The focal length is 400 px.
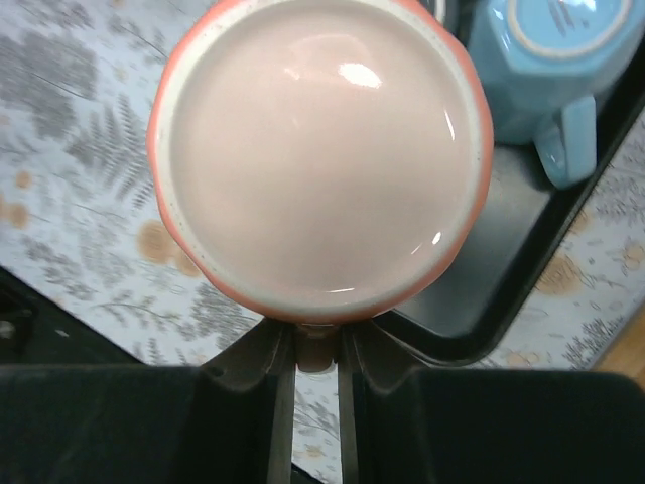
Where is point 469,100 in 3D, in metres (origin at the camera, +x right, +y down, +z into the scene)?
(0.029, -0.029, 0.078)

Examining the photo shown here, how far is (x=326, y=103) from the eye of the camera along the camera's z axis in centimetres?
7.8

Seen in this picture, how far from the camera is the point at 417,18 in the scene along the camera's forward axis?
7.5cm

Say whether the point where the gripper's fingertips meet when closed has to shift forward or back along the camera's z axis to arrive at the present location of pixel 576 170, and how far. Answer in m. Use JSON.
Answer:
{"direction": "forward", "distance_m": 0.068}

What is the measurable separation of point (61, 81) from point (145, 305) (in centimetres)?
23.5

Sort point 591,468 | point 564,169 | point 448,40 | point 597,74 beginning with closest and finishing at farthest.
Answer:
point 591,468, point 448,40, point 597,74, point 564,169

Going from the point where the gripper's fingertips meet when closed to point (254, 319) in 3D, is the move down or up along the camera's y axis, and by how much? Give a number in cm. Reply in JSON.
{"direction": "down", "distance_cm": 4.4}

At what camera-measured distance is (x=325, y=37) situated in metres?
0.075

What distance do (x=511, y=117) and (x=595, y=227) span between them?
0.115 m

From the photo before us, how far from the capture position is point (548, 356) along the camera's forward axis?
0.915ft

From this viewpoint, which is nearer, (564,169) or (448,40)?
(448,40)

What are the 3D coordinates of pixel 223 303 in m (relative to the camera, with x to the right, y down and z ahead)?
(-0.088, 0.050, 0.351)

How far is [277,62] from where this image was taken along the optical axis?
3.02 inches

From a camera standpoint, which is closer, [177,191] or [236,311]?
[177,191]

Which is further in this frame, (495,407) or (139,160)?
(139,160)

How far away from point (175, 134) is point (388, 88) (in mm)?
44

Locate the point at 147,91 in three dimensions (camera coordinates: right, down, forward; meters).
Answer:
(-0.159, -0.141, 0.357)

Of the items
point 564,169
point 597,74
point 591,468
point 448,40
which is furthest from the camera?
point 564,169

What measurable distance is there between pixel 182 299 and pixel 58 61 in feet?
0.871

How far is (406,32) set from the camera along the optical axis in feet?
0.246

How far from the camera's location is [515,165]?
27.4cm

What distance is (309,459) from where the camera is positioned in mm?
339

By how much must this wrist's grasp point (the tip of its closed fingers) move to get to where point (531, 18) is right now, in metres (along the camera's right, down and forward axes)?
(0.092, -0.117, 0.020)

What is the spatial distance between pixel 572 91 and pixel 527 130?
0.053m

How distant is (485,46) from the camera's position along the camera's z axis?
185 mm

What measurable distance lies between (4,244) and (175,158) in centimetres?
46.6

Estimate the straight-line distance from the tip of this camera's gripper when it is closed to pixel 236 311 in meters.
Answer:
0.216
